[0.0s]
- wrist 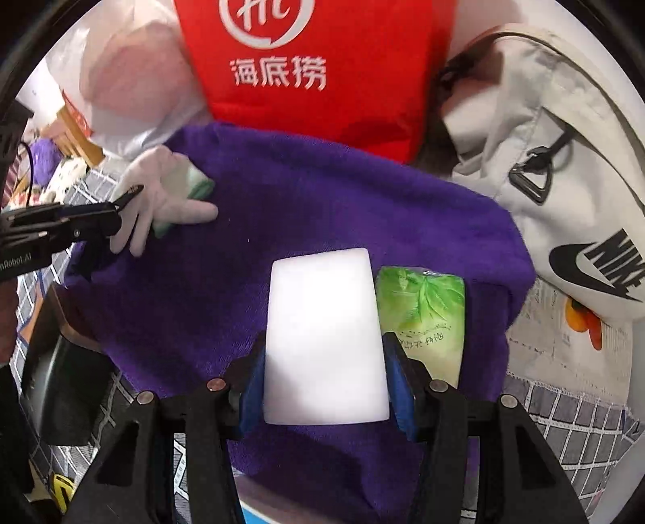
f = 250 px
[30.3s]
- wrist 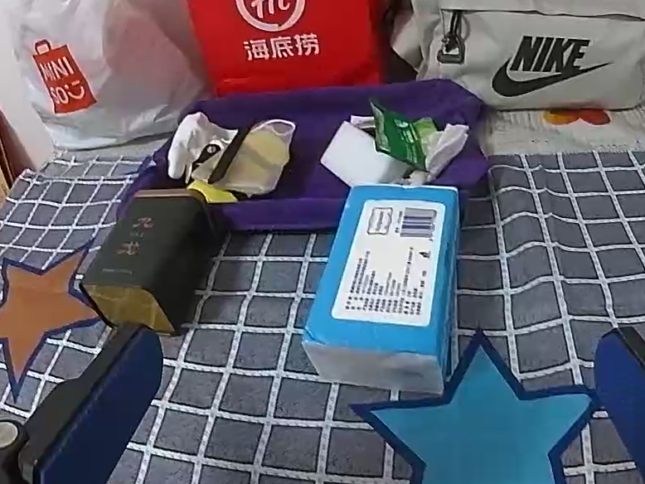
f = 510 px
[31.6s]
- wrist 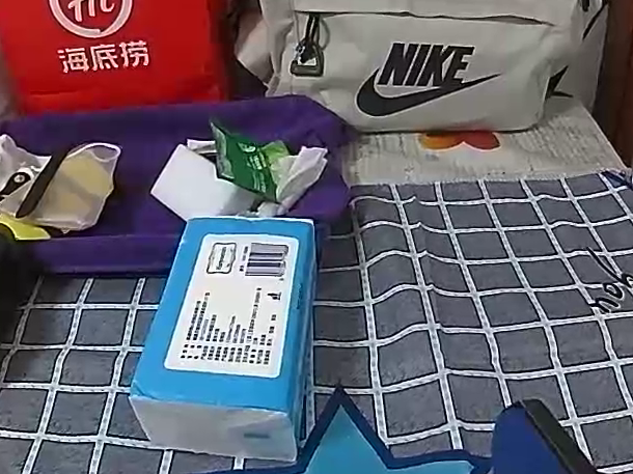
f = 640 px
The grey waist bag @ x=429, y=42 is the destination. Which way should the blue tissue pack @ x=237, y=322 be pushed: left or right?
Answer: right
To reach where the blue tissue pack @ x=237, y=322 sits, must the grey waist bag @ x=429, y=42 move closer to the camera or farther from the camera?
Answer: closer
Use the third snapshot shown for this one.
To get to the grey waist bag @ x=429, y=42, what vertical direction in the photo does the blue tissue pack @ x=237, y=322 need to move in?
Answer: up
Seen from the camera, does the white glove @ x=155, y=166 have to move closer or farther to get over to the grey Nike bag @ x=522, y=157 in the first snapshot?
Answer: closer
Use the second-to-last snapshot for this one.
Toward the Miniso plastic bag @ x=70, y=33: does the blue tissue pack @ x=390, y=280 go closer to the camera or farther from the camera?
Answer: farther
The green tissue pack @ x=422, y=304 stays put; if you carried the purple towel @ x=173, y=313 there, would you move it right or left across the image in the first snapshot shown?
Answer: right
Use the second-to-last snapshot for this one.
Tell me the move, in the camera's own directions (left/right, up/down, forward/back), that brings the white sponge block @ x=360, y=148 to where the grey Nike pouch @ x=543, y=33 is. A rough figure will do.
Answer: 20 cm to the right / 14 cm up / 6 cm forward
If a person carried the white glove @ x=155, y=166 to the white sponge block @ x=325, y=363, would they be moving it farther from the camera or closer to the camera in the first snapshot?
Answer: closer
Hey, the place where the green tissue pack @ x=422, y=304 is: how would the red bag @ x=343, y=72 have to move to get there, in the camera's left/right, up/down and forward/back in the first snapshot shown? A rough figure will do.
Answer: 4 cm to the right / 15 cm down / 0 cm forward
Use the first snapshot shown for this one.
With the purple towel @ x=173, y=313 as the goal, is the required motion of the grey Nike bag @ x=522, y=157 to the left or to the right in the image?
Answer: left
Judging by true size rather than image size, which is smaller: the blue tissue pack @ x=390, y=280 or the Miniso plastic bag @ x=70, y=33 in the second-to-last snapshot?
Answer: the blue tissue pack
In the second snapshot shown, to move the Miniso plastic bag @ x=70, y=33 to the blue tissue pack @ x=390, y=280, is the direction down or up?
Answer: down
